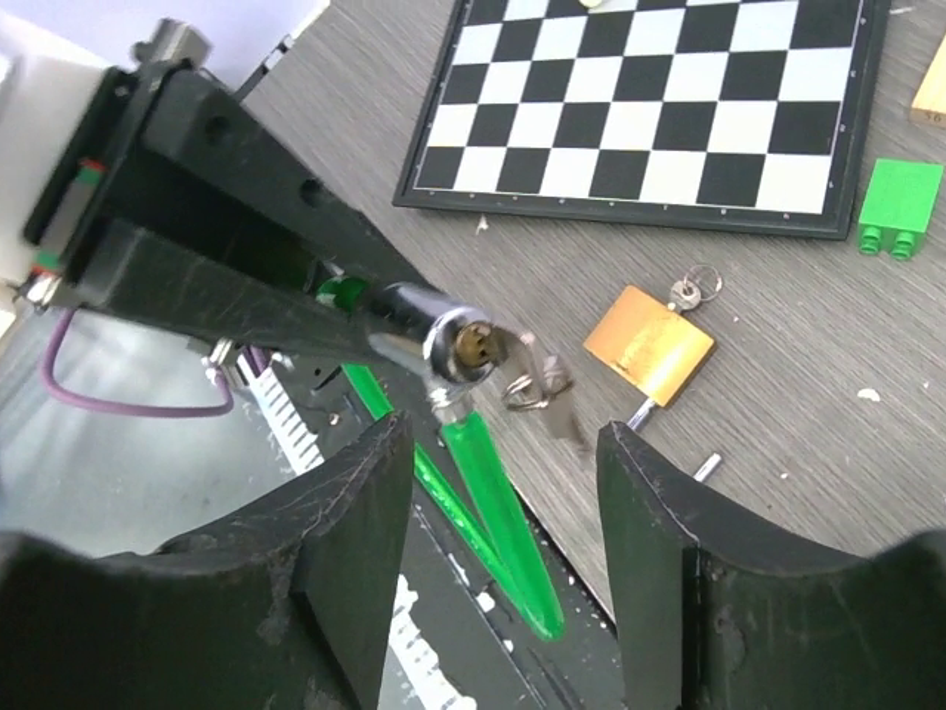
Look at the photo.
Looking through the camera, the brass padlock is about 0.38 meters away.
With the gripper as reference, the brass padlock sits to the right.
